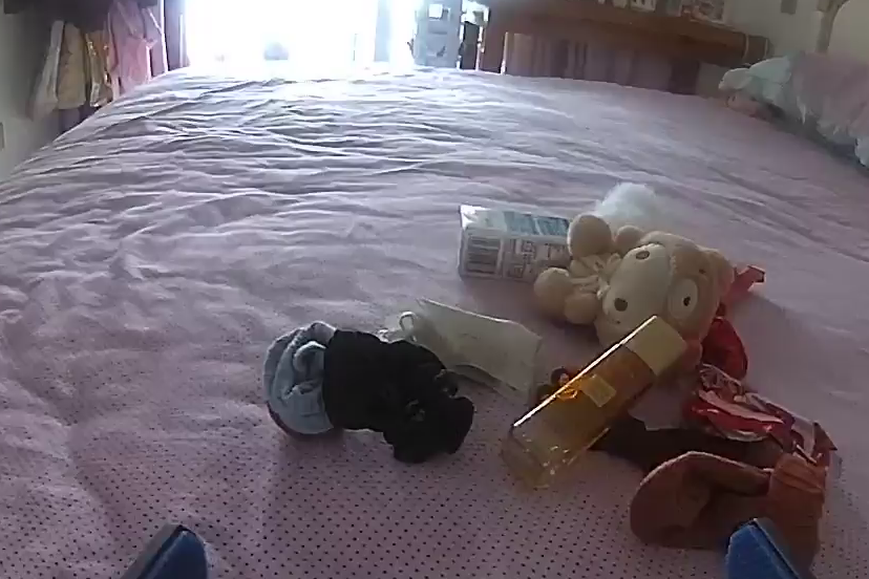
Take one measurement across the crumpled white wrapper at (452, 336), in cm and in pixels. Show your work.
True span ≈ 8.3 cm
Edge pixels: (400, 318), (539, 366)
Span in pixels = √((539 − 400)² + (366 − 318)²) = 147 px
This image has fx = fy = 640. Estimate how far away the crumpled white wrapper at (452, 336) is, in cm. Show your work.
Depth = focal length × true span / span in pixels = 640 × 8.3 / 147 = 36.1 cm
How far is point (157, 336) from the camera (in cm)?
36.2
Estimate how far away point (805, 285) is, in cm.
57.1
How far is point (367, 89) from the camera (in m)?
1.131
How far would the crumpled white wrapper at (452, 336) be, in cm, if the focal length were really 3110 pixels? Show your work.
Depth = focal length × true span / span in pixels = 3110 × 8.3 / 147 = 175.6 cm
